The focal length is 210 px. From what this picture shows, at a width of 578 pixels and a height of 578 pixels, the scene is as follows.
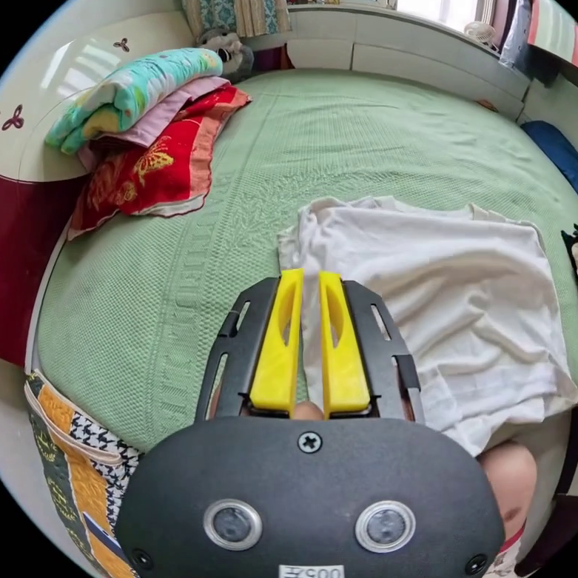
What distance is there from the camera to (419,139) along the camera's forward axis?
1.427 ft

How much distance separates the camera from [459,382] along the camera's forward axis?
226 millimetres

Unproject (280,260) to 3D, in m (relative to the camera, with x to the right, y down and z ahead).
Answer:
(-0.013, -0.042, 0.309)

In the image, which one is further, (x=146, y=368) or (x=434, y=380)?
(x=146, y=368)

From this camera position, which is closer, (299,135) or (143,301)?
(143,301)

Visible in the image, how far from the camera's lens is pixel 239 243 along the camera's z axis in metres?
0.35

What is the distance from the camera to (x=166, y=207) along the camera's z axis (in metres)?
0.42

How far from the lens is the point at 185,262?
1.169 ft

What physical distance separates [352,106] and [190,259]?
748 millimetres

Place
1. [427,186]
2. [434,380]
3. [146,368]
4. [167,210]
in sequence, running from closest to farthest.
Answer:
[434,380] → [146,368] → [427,186] → [167,210]

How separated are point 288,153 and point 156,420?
0.61 metres

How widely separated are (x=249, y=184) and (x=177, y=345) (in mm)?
345

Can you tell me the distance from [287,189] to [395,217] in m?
0.22

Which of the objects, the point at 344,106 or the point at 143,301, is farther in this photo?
the point at 344,106

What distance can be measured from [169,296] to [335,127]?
60.5 cm

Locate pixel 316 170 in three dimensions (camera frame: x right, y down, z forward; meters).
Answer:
(0.054, -0.257, 0.405)

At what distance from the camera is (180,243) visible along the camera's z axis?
376mm

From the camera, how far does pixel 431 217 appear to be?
1.042ft

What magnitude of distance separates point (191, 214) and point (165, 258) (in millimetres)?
110

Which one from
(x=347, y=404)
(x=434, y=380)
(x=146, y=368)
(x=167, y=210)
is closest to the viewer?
(x=347, y=404)

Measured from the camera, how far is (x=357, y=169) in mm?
387

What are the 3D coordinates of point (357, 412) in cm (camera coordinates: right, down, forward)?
(2.2, 4.3, 6.2)

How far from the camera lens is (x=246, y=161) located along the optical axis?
45.8 centimetres
